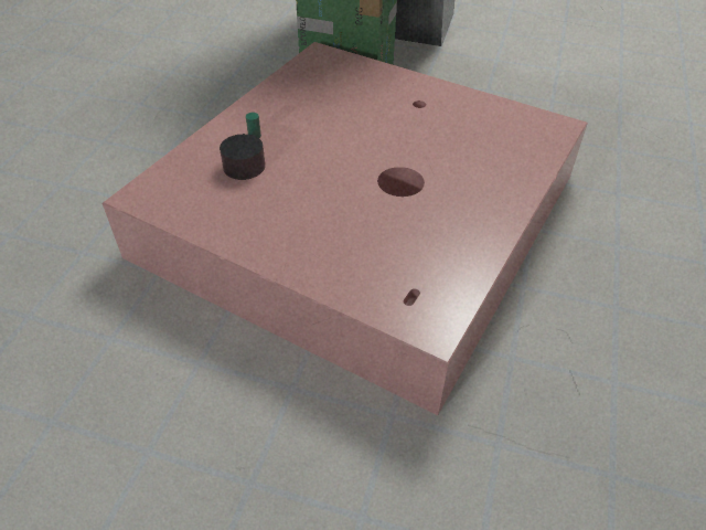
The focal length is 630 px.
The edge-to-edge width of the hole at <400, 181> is 0.8 in.
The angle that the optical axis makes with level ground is 47 degrees.
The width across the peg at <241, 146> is 0.7 in.
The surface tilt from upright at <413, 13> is 14 degrees.
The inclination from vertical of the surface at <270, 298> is 0 degrees.
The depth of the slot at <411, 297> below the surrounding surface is 0.2 in.
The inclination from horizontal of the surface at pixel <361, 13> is 90 degrees.
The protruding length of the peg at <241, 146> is 0.4 in.
